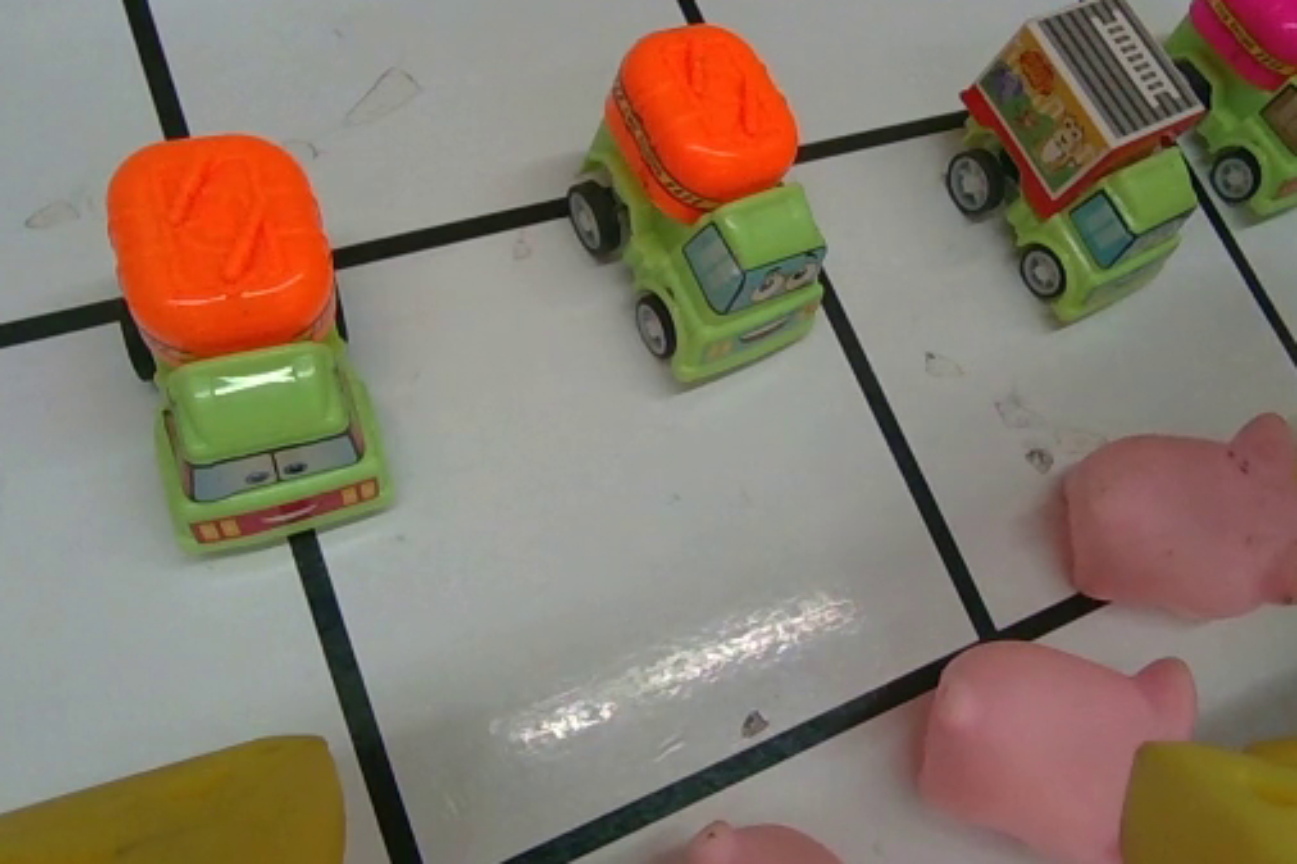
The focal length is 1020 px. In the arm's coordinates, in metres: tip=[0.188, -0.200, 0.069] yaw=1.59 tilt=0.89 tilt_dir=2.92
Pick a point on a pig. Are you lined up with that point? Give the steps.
Pig: pixel (1185, 529)
Going straight down, the gripper lands at: (605, 807)
Error right in the picture: about 0.091 m
Error up in the picture: about 0.043 m
Picture right, in the arm's axes = (cos(yaw), sin(yaw)) = (cos(1.59), sin(1.59)) = (-0.019, 1.000)
Picture up, in the arm's axes = (-sin(yaw), cos(yaw)) = (-1.000, -0.019)
Move = error right * picture right + error up * picture up = 0.091 * (-0.019, 1.000) + 0.043 * (-1.000, -0.019) = (-0.045, 0.090) m
Goal = tip + move = (0.188, -0.200) + (-0.045, 0.090) = (0.143, -0.110) m
Distance to move = sqrt((-0.045)^2 + 0.090^2) = 0.101 m
Lined up (within 0.02 m)? 0.101 >= 0.02, so no
